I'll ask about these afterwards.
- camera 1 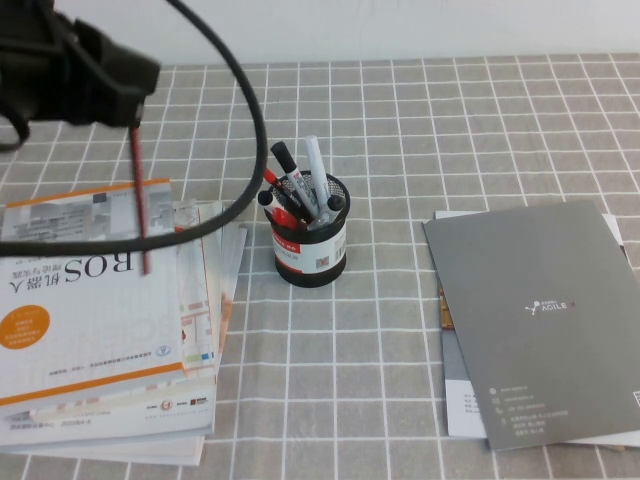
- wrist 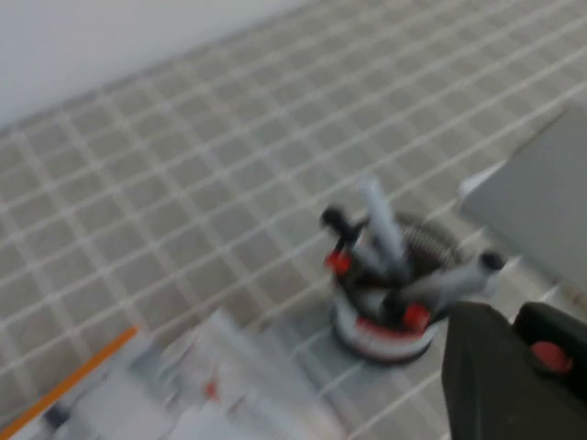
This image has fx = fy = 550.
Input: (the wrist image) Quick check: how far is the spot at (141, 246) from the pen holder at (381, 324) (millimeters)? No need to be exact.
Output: 239 mm
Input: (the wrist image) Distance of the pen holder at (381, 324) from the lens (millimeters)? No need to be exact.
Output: 352 mm
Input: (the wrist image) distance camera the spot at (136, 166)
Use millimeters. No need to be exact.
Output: 541 mm
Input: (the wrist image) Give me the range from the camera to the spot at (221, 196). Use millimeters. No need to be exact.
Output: 521 mm
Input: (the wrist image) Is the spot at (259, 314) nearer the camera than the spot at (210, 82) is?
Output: yes
